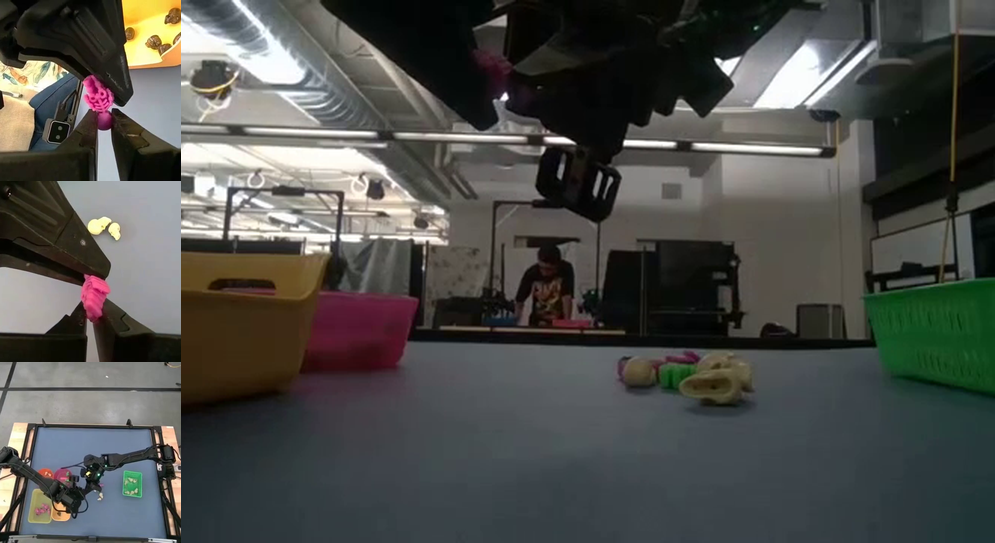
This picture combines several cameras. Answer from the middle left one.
Centering the claw on the bumpy pink skeleton trinket located at (x=93, y=296) means moving it 0.4 centimeters right and 1.2 centimeters up.
The bumpy pink skeleton trinket located at (x=93, y=296) appears at a camera distance of 9.1 centimeters.
